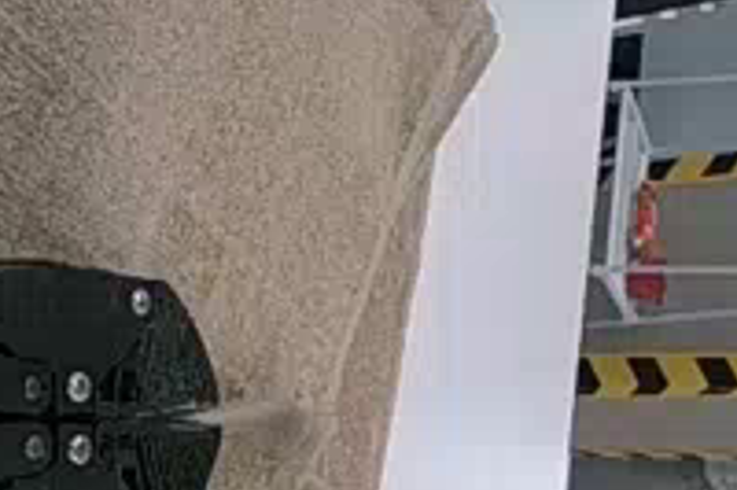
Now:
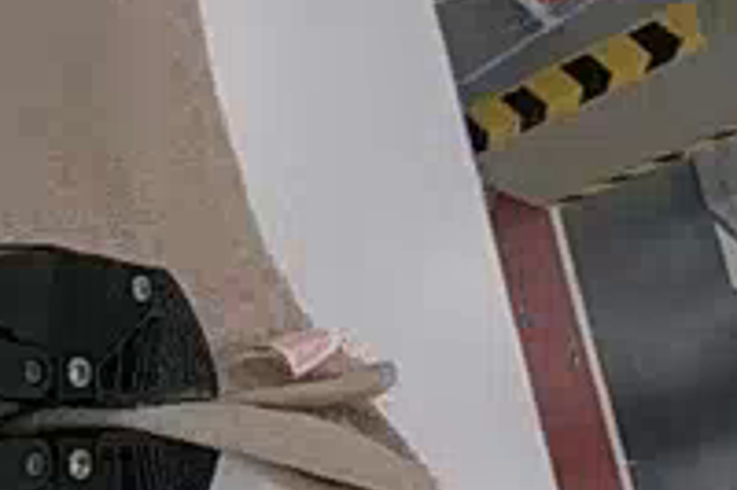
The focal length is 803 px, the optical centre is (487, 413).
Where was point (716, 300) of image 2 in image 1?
out of view
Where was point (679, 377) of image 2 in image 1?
out of view
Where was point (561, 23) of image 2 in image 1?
[640, 324]
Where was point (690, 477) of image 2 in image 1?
out of view
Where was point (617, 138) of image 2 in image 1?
[651, 427]
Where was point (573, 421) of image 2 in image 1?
out of view
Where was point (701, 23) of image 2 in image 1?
out of view
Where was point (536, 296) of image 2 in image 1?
out of view
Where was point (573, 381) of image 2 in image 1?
out of view
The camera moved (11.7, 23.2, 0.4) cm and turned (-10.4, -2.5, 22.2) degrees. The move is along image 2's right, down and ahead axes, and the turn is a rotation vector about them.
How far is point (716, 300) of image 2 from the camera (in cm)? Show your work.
In image 1: out of view, so can't triangulate
Depth ≈ 565.7 cm
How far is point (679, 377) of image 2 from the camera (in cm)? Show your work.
In image 1: out of view, so can't triangulate
Depth ≈ 425.2 cm
